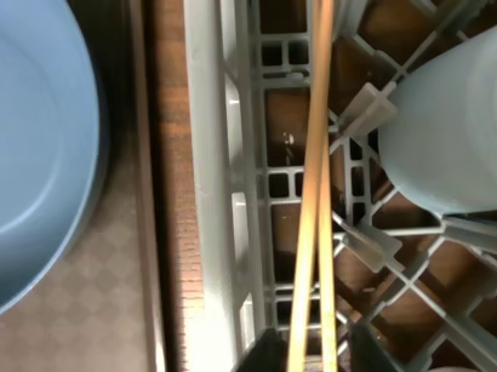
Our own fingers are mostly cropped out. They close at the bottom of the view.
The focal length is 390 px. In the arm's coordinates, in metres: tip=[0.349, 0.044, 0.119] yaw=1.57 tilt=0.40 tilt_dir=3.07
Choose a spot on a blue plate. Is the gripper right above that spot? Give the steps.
Blue plate: pixel (12, 150)
Going straight down, the gripper lands at: (300, 273)
Error right in the image ≈ -0.155 m
Error up in the image ≈ 0.066 m
Image right, in the arm's axes = (cos(yaw), sin(yaw)) = (cos(1.57), sin(1.57)) = (0.001, 1.000)
Image up, in the arm's axes = (-sin(yaw), cos(yaw)) = (-1.000, 0.001)
Move = error right * image right + error up * image up = -0.155 * (0.001, 1.000) + 0.066 * (-1.000, 0.001) = (-0.066, -0.155) m
Target = tip + move = (0.349, 0.044) + (-0.066, -0.155) = (0.283, -0.111) m
Distance to move = sqrt((-0.066)^2 + (-0.155)^2) = 0.168 m
Lined up (within 0.02 m)? 0.168 >= 0.02, so no
